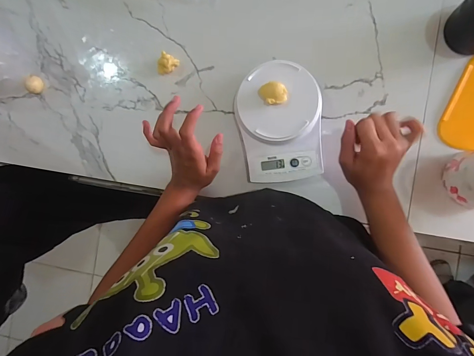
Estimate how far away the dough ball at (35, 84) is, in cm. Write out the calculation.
Opposite edges: (24, 84), (44, 84)
True size ≈ 3.8 cm
Apparent size = 44 - 24 = 20 px
Focal length ≈ 290 px
Depth = focal length × true size / apparent size = 290 × 3.8 / 20 = 55.1 cm
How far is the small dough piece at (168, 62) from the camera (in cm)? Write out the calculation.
Opposite edges: (163, 50), (163, 75)
True size ≈ 4.2 cm
Apparent size = 75 - 50 = 25 px
Depth = focal length × true size / apparent size = 290 × 4.2 / 25 = 48.7 cm
